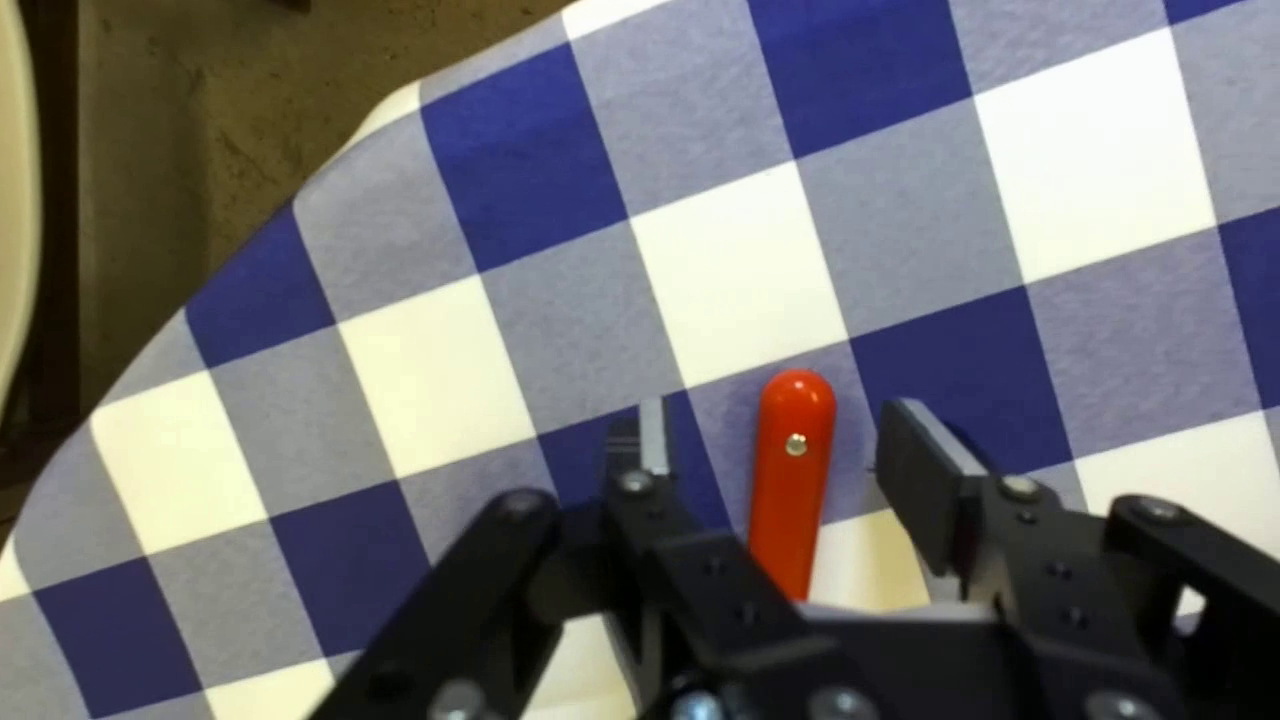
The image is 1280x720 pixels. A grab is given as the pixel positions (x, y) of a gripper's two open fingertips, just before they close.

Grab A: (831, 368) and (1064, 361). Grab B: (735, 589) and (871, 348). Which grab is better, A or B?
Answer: B

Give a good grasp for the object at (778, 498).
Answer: [[704, 470], [870, 488]]

